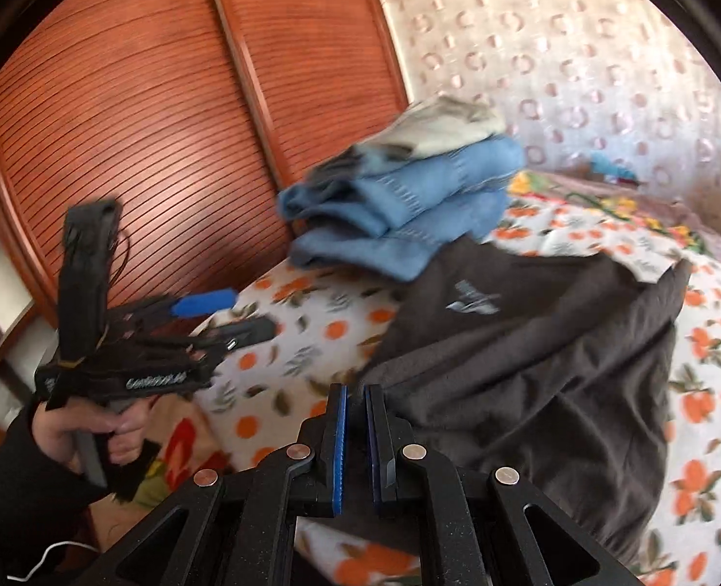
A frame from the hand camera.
Q1. How far away from the viewer does the spot at pixel (544, 149) sit in cm? No need to be exact.
A1. 155 cm

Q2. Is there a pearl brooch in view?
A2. no

Q3. Where in the image do you see any pants, and how far from the camera (in cm)?
A3. (440, 238), 29 cm

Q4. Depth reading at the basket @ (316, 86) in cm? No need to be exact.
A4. no basket visible

Q5. How long would a straight line from the spot at pixel (282, 155) to the spot at pixel (233, 430) be in cm? No need to be exact.
A5. 80 cm

